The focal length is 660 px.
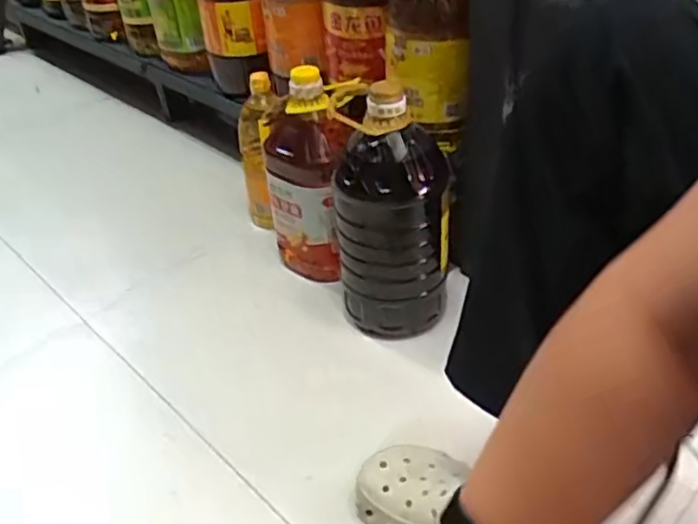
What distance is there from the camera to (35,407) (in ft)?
2.72

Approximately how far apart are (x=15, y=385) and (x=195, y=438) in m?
0.26

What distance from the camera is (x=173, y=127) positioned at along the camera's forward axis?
5.076 feet

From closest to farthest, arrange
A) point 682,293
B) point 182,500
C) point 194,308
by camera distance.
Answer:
point 682,293
point 182,500
point 194,308

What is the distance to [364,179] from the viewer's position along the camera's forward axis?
2.689 feet

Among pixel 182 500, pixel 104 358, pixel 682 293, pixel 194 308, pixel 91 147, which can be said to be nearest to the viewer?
pixel 682 293

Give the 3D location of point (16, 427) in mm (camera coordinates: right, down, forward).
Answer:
(-411, 204, 816)

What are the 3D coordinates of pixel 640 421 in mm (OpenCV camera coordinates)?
(135, 74, 313)

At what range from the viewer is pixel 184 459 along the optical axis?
2.649 ft

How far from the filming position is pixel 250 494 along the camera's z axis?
0.79 metres

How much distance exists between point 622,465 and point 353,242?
0.56m

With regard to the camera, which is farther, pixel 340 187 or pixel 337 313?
pixel 337 313

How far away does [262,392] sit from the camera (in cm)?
88.3

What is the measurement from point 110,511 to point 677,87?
27.23 inches

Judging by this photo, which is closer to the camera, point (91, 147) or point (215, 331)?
point (215, 331)

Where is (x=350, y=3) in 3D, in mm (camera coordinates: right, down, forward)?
(2, -391, 994)

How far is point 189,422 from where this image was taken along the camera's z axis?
0.85m

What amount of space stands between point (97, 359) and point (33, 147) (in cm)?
87.1

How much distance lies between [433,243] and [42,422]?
1.762ft

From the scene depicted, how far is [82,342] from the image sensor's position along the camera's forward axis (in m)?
0.93

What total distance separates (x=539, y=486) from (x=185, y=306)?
2.514 ft

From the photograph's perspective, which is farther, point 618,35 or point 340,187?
point 340,187

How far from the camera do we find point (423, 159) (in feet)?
2.68
